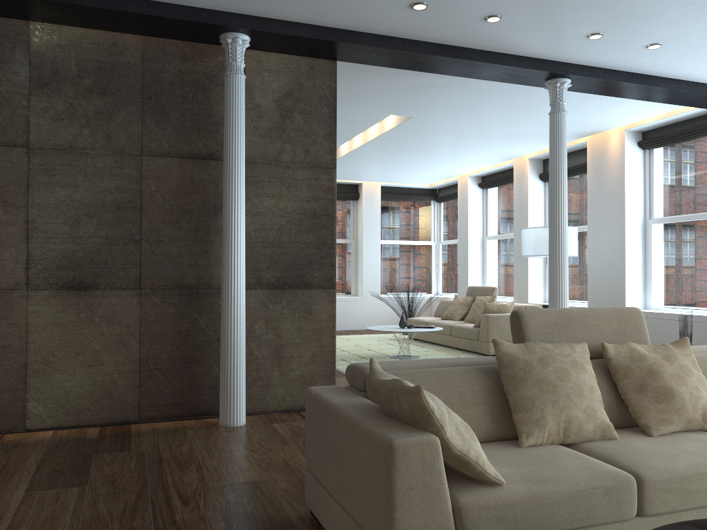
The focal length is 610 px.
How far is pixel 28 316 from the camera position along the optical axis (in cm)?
431

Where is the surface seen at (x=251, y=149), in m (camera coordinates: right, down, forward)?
(-0.81, -0.92, 4.87)

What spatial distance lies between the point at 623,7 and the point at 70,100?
3.99 m

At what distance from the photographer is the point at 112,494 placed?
3084 mm

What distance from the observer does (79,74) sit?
14.6 ft

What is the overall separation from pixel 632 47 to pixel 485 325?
4.18 meters

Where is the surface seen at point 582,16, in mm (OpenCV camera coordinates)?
(1662, -1807, 4445)

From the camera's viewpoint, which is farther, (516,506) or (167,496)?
(167,496)

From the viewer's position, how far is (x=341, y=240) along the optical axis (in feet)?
41.5

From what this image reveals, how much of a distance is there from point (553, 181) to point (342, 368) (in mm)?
3186

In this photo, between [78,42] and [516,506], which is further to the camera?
[78,42]

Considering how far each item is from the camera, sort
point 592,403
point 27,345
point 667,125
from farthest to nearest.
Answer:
1. point 667,125
2. point 27,345
3. point 592,403

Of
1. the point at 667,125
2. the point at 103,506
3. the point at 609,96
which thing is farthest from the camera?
the point at 667,125

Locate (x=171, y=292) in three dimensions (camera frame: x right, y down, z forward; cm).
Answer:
(-138, 21, 464)

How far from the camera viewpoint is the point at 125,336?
4.52 m

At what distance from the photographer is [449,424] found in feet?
6.92

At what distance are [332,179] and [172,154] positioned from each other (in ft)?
4.21

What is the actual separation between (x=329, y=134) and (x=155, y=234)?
162 centimetres

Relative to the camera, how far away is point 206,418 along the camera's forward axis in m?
4.73

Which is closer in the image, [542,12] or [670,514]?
[670,514]

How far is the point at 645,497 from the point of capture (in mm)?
2267

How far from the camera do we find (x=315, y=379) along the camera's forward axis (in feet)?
16.5

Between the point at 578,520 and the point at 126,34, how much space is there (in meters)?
4.33
